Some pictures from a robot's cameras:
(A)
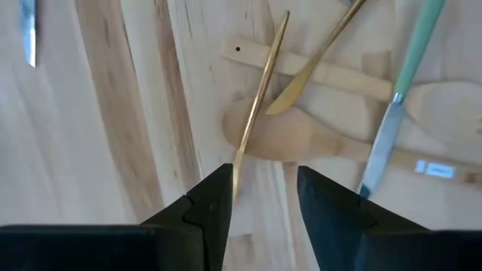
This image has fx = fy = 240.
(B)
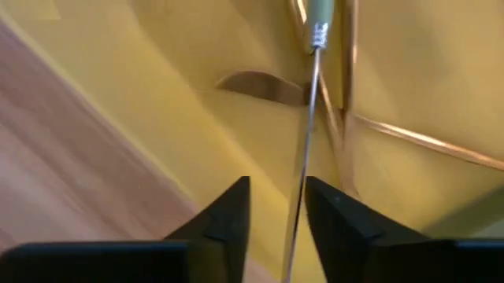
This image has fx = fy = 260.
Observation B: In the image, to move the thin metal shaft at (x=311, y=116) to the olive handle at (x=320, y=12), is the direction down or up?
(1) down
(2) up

2

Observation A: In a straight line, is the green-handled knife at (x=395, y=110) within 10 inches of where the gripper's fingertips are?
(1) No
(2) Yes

2

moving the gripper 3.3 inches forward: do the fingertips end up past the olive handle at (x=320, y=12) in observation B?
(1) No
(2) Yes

2

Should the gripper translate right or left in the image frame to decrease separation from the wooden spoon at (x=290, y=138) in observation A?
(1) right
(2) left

1

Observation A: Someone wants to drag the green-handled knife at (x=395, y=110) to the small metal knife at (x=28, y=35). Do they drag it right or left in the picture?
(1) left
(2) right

1

